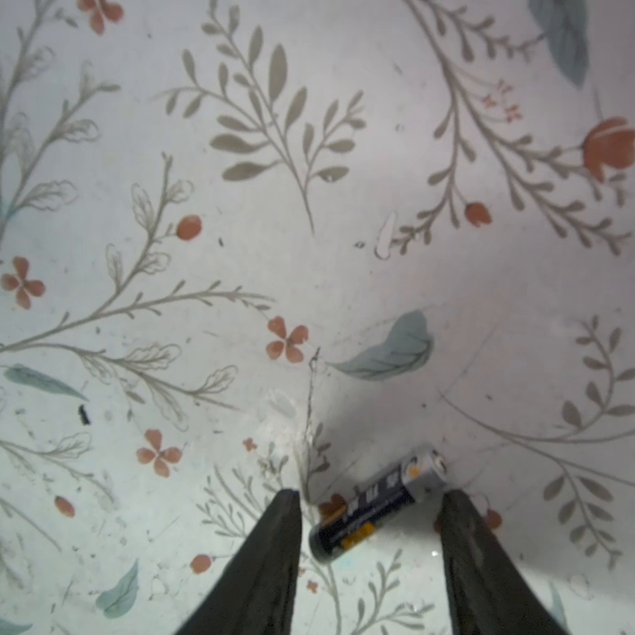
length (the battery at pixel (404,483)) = 45 millimeters
